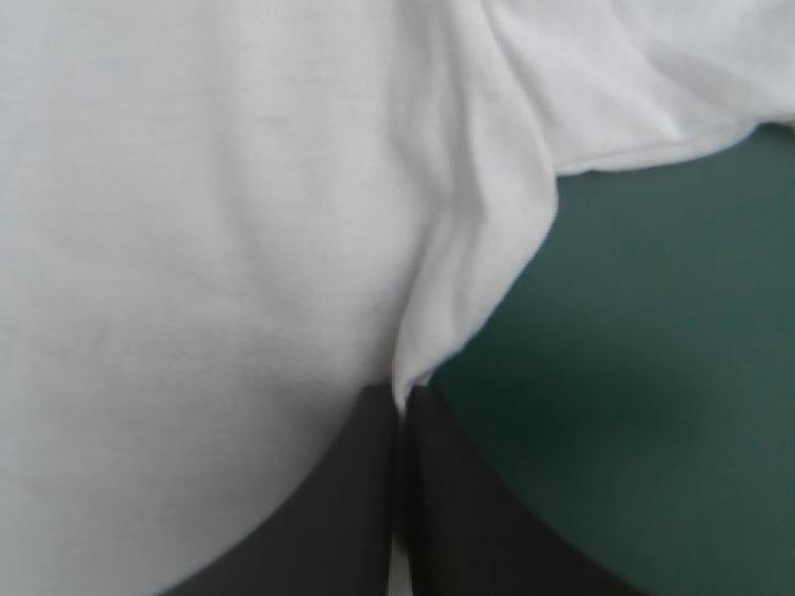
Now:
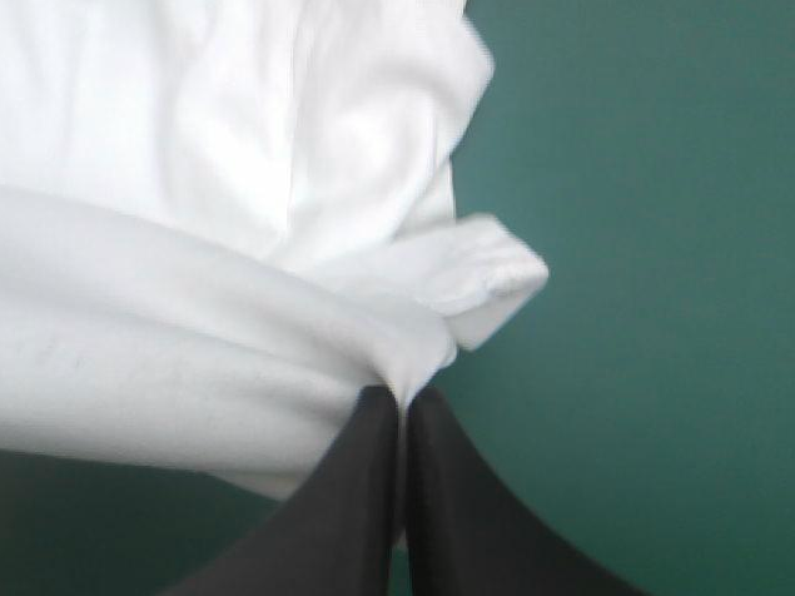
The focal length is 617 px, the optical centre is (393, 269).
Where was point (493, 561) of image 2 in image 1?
on the gripper
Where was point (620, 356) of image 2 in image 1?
out of view
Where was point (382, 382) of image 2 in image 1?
moved
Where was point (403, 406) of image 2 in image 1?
on the gripper
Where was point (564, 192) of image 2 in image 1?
out of view
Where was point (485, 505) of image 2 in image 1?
on the gripper
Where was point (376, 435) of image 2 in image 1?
on the gripper
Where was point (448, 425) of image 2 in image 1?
on the gripper
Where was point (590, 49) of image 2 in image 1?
out of view
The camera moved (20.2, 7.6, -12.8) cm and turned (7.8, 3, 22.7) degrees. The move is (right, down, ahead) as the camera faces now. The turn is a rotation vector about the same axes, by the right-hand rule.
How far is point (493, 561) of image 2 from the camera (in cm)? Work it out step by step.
In image 1: it moves with the camera, so can't triangulate
Estimated depth ≈ 6.5 cm
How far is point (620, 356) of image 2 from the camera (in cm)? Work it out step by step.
In image 1: out of view, so can't triangulate
Estimated depth ≈ 24.6 cm
